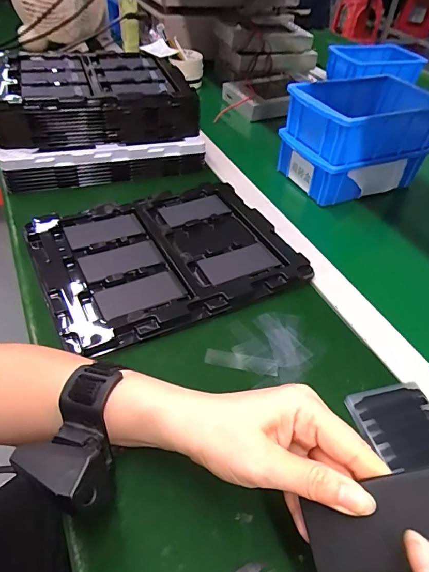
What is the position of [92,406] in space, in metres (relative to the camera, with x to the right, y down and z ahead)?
(-0.079, 0.079, 0.254)

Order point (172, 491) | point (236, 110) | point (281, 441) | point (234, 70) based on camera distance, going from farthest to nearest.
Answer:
point (234, 70) > point (236, 110) > point (172, 491) > point (281, 441)

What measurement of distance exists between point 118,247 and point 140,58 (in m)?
0.390

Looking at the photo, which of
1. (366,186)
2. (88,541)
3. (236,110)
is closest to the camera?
(88,541)

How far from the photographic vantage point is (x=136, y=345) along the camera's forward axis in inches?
14.72

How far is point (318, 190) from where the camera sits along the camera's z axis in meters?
0.573

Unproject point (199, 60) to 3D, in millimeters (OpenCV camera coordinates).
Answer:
(-32, -471, 851)

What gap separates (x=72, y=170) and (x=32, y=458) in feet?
1.372

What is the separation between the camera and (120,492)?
0.910 ft

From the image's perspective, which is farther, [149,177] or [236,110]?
[236,110]

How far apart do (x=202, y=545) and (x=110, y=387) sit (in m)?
0.125

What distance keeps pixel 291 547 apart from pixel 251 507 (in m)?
0.036

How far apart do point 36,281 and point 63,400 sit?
0.199m

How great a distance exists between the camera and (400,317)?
0.580m

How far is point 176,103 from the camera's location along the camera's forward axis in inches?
22.28

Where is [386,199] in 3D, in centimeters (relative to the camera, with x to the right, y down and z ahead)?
(27.2, -13.6, 62.9)

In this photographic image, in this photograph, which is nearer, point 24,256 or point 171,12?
point 24,256

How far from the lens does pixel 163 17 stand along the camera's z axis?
0.856 m

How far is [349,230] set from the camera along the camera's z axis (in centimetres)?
59.9

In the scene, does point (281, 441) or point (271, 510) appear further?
point (271, 510)

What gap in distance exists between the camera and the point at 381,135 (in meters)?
0.542

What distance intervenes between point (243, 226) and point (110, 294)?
0.649ft

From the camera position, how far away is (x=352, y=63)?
0.930 meters
